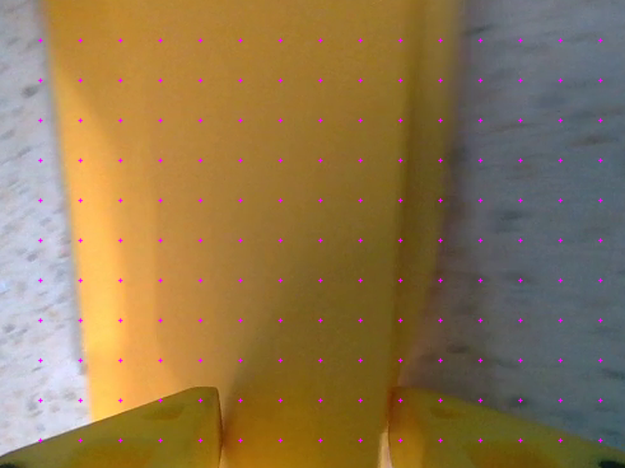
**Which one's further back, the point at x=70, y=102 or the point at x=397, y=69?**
point at x=70, y=102

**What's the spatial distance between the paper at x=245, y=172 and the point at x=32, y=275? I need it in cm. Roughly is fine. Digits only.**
8

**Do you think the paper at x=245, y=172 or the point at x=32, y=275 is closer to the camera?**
paper at x=245, y=172

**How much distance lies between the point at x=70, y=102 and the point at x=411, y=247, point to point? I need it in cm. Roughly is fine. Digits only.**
9

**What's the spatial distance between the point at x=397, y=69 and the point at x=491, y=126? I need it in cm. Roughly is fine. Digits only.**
2

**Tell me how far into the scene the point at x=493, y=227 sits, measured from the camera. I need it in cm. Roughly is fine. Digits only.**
8

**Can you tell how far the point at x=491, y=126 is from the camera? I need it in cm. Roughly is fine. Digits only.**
8

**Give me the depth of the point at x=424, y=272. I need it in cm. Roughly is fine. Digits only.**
9

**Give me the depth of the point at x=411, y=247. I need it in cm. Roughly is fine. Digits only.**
9

